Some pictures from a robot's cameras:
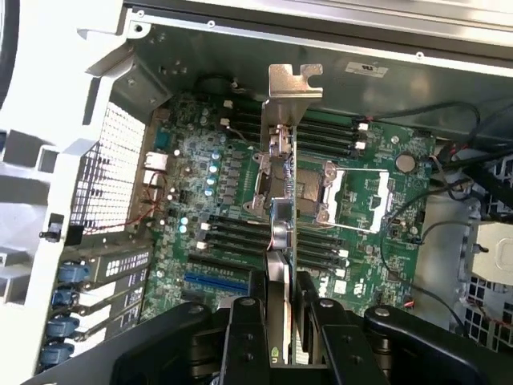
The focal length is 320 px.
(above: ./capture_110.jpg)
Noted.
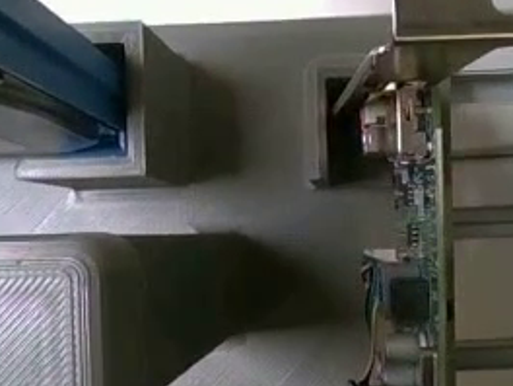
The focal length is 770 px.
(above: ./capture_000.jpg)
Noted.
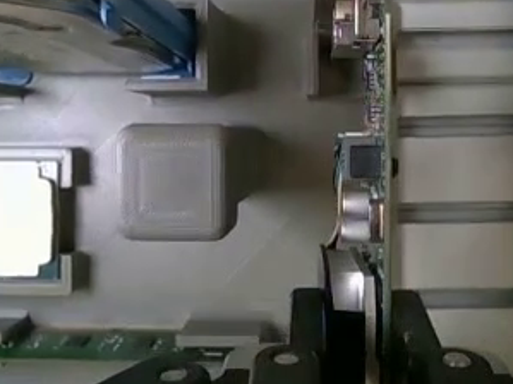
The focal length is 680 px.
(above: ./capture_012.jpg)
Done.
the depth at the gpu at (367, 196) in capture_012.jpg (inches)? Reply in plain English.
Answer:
The camera is 5.9 inches from the gpu at (367, 196) in capture_012.jpg.
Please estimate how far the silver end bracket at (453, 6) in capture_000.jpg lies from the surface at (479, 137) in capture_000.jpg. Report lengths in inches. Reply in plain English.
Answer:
My estimate is 5.1 inches.
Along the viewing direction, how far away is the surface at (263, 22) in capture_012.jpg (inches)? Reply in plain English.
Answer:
Approximately 12.0 inches.
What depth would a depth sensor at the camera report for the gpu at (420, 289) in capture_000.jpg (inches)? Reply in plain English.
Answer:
The camera is 5.9 inches from the gpu at (420, 289) in capture_000.jpg.
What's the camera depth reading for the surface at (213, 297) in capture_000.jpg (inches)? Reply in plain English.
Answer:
About 7.7 inches from the camera.
